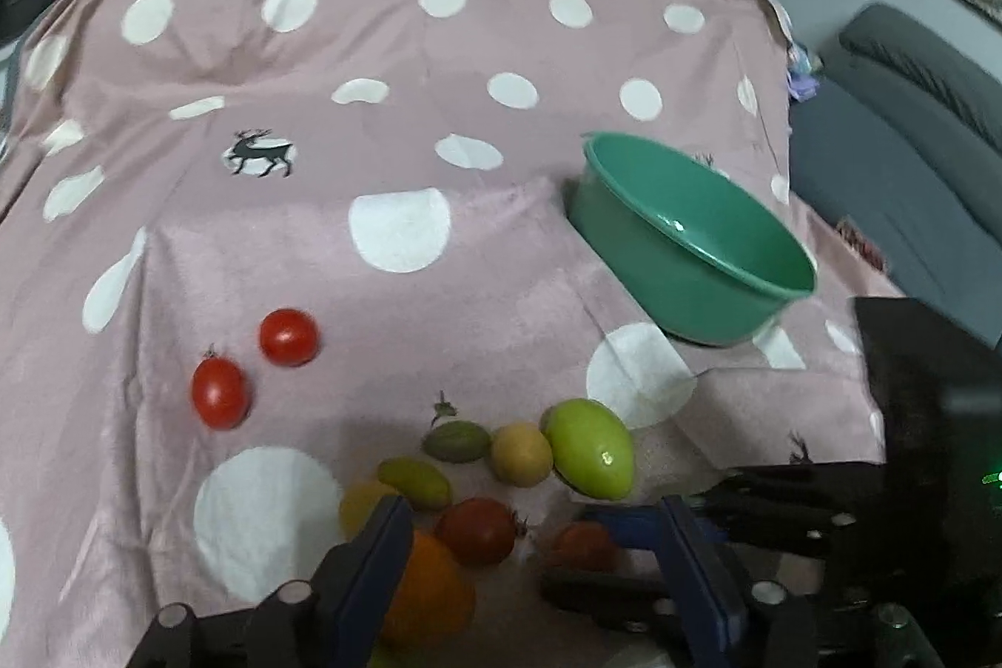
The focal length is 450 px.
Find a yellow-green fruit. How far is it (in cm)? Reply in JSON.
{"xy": [523, 459], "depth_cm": 19.1}
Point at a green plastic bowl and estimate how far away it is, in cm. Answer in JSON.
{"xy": [684, 275], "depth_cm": 25.5}
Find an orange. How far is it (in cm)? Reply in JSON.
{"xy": [433, 606], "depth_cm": 12.5}
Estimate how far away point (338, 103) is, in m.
0.399
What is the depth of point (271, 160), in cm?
29.7
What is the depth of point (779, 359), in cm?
34.4
